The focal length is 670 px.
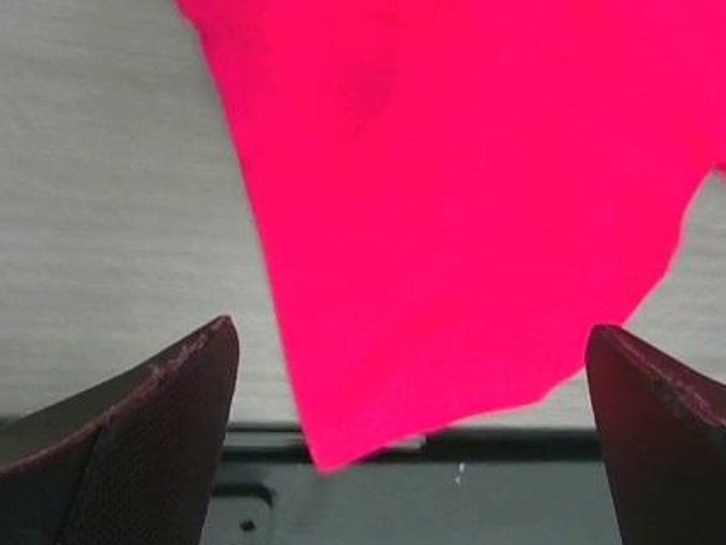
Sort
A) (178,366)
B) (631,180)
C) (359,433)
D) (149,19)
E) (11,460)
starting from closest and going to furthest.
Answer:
(11,460), (178,366), (149,19), (631,180), (359,433)

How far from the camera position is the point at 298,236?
25.6cm

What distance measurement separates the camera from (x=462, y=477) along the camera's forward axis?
31.0 centimetres

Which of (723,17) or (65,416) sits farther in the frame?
(723,17)

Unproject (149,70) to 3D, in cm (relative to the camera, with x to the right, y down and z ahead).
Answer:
(-7.1, -6.8, 23.1)

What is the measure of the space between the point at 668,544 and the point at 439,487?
0.217 m

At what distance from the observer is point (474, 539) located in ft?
1.060

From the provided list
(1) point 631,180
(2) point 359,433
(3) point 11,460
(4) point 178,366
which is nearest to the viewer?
(3) point 11,460

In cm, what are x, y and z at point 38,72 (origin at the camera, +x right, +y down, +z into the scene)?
(-10.5, -6.5, 22.7)

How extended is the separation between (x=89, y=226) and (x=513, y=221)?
0.515 ft

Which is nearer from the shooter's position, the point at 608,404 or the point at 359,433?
the point at 608,404

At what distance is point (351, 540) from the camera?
31.3cm

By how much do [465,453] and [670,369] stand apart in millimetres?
207

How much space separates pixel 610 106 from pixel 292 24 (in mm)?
123

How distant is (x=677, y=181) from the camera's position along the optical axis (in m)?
0.266

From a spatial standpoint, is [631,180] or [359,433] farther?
[359,433]

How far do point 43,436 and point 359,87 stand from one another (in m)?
0.176

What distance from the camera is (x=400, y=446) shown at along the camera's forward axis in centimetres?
30.1

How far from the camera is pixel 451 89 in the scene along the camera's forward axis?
0.241m

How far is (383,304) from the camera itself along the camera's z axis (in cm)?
27.0

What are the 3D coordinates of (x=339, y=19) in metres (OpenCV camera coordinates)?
(-0.008, -0.086, 0.228)

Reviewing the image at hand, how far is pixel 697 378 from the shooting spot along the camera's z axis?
10.6cm

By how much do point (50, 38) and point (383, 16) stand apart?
10.8cm
